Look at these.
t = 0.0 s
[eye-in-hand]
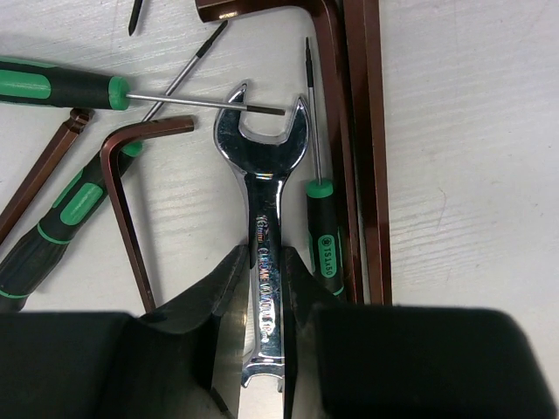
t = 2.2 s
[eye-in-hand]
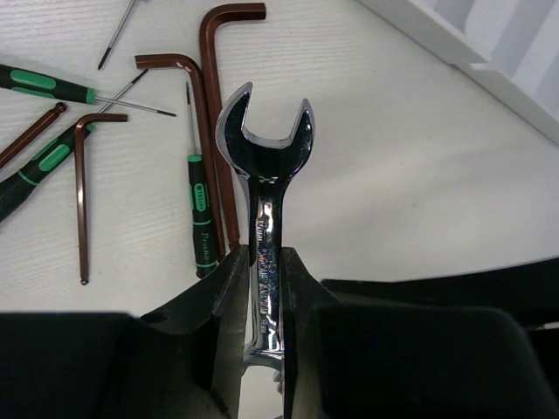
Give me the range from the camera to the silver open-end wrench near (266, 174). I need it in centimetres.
around 12 centimeters
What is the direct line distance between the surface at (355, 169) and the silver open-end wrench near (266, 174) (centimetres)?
around 19 centimeters
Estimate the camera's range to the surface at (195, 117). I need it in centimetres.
around 24 centimeters
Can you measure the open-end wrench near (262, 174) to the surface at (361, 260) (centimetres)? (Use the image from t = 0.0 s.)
around 6 centimeters
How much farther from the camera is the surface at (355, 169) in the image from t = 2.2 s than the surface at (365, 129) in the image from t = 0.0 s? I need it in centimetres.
19 centimeters
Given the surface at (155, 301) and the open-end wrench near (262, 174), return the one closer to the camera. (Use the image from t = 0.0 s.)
the open-end wrench near (262, 174)
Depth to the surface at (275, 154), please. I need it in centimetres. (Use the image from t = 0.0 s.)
around 12 centimeters
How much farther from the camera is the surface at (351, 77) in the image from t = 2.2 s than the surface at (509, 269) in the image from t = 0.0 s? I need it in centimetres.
11 centimeters
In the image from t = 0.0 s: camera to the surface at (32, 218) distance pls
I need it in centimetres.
around 13 centimeters
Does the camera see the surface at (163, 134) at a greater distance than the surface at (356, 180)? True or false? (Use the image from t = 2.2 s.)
false
